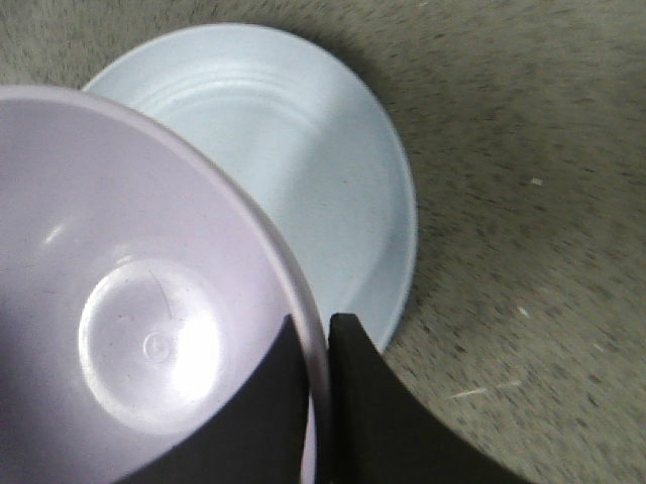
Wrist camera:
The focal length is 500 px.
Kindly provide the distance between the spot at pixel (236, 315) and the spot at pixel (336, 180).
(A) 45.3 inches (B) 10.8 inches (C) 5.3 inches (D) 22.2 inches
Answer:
(C) 5.3 inches
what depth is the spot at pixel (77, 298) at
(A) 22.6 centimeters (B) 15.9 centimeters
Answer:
(B) 15.9 centimeters
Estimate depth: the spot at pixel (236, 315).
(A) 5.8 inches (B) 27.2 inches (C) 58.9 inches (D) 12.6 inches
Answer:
(A) 5.8 inches
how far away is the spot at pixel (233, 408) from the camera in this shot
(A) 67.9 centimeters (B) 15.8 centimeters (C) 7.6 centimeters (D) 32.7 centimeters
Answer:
(C) 7.6 centimeters
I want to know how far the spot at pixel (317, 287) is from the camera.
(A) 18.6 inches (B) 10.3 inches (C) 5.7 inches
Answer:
(B) 10.3 inches
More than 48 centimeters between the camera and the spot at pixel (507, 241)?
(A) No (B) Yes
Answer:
(A) No
